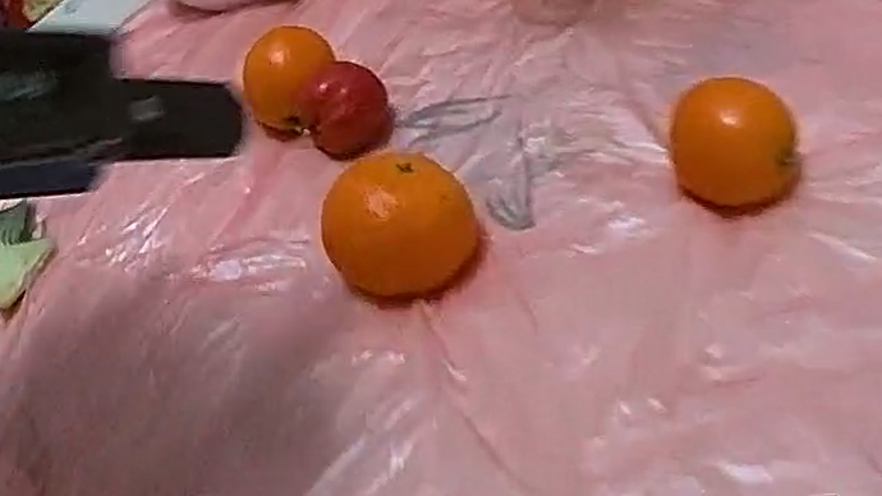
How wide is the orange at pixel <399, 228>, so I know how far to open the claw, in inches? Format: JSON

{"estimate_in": 1.7}

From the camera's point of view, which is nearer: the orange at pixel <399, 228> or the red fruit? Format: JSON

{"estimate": "orange"}

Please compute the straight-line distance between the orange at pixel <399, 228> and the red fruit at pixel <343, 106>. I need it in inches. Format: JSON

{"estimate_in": 3.0}

